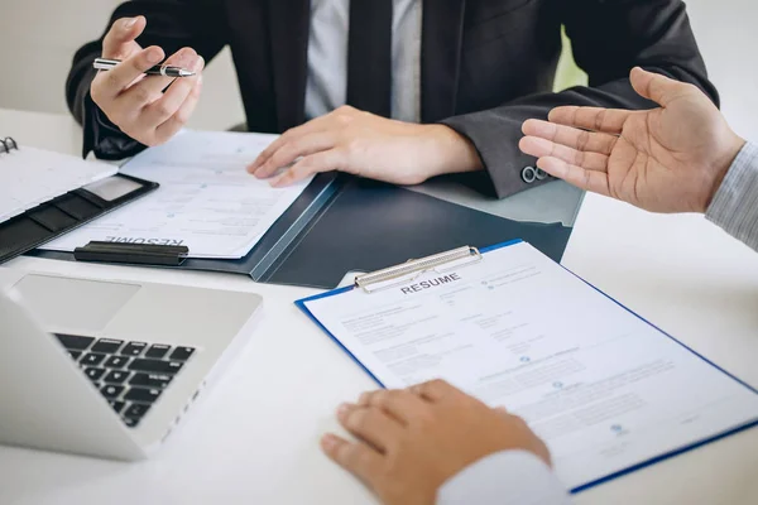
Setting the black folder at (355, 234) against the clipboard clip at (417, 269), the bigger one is the black folder.
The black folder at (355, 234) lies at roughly ninety-six centimetres from the camera.
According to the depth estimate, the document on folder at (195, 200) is one hundred two centimetres from the camera.
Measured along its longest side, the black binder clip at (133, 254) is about ten centimetres.
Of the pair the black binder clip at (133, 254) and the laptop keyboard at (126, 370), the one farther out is the black binder clip.
